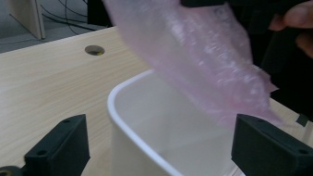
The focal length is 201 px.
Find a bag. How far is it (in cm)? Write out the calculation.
Pixel: (202, 60)
Endpoints: (172, 83), (233, 15)
Size in pixels = √((233 − 172)² + (83 − 15)²) = 91 px
Physical size ≈ 9.2 cm
Depth = focal length × physical size / size in pixels = 201 × 9.2 / 91 = 20.3 cm
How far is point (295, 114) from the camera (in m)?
0.480
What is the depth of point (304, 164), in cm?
6.1
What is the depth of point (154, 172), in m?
0.174
